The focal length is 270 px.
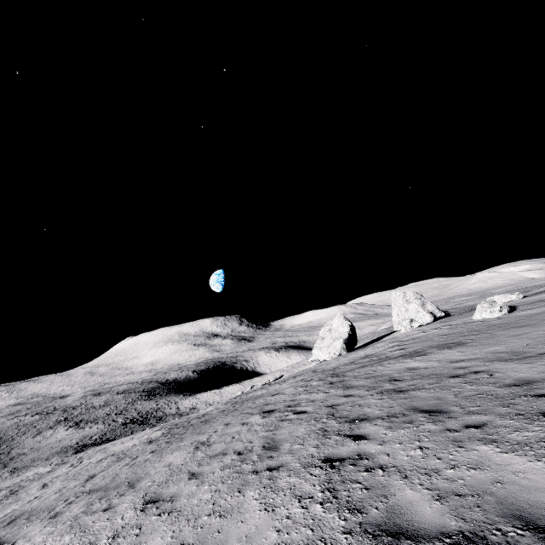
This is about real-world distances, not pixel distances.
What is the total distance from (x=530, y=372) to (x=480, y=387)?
1406 millimetres

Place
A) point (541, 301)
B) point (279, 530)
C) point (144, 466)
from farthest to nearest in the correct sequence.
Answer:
1. point (541, 301)
2. point (144, 466)
3. point (279, 530)

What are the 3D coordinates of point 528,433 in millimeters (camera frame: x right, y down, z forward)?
(4273, 2695, 4551)

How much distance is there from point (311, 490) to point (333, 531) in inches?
43.5

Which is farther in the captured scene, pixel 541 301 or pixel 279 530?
pixel 541 301

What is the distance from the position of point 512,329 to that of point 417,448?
40.9 ft

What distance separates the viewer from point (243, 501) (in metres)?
4.89

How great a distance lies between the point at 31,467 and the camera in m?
37.3

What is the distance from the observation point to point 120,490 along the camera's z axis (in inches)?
295

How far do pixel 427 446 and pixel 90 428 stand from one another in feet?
250

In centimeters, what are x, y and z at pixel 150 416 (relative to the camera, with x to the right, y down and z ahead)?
(-2738, 3234, 6106)

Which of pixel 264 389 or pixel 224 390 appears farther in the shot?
pixel 224 390

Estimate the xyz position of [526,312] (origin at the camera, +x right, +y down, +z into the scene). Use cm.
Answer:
(1742, 271, 1867)

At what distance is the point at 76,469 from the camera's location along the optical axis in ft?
50.3

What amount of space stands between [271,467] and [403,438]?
9.31 ft

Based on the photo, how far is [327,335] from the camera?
3997cm

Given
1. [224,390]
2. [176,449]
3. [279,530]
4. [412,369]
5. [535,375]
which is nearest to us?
[279,530]

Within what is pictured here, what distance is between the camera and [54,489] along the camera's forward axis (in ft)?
37.3

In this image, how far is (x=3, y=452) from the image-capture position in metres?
53.8

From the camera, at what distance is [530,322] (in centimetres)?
1393

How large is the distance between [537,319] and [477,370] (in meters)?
9.06

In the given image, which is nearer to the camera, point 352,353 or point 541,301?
point 541,301

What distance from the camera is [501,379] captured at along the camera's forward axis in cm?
739
